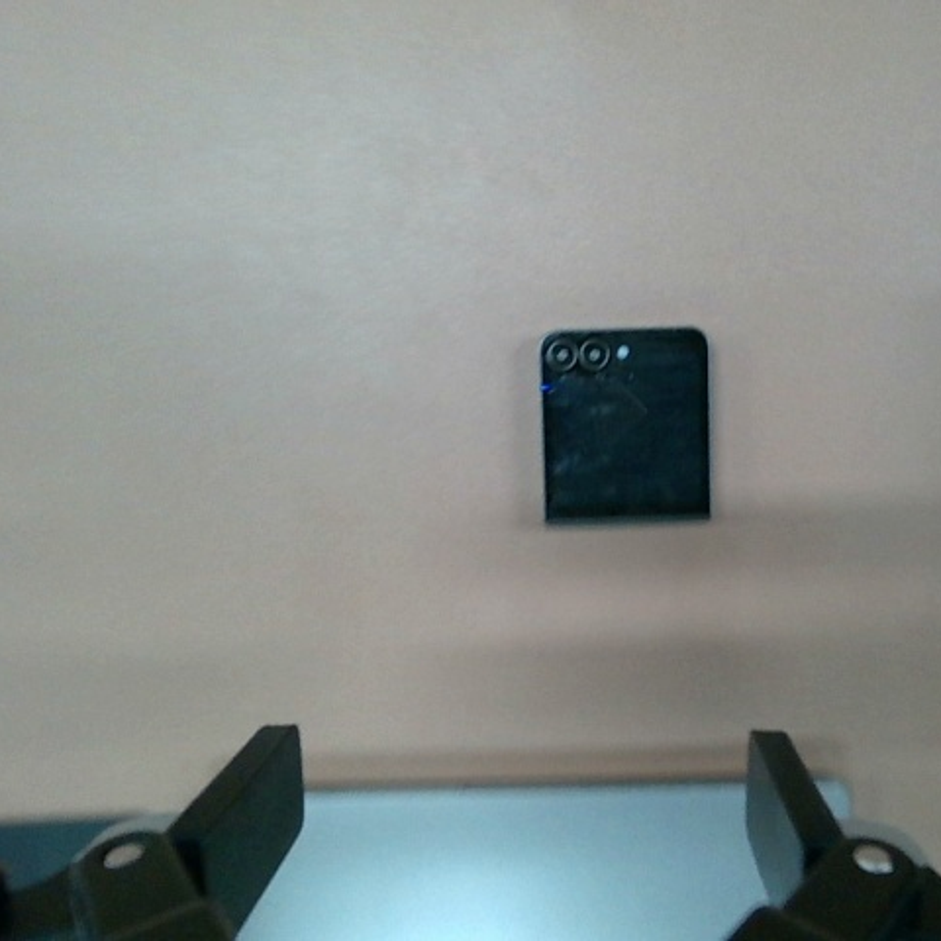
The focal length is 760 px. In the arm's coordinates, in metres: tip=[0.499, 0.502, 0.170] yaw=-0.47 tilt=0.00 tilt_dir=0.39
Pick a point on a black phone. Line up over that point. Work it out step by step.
Black phone: pixel (626, 410)
Where the gripper would land: (552, 561)
Gap right in the image ≈ 0.034 m
Gap up in the image ≈ 0.066 m
Image right, in the arm's axes = (cos(yaw), sin(yaw)) = (cos(-0.47), sin(-0.47)) = (0.892, -0.453)
Image up, in the arm's axes = (-sin(yaw), cos(yaw)) = (0.453, 0.892)
Move = gap right * image right + gap up * image up = 0.034 * (0.892, -0.453) + 0.066 * (0.453, 0.892) = (0.060, 0.043) m
Target = tip + move = (0.499, 0.502) + (0.060, 0.043) = (0.559, 0.545) m
Distance to move = sqrt(0.060^2 + 0.043^2) = 0.074 m
Lined up to begin with (within 0.02 m)? 0.074 >= 0.02, so no
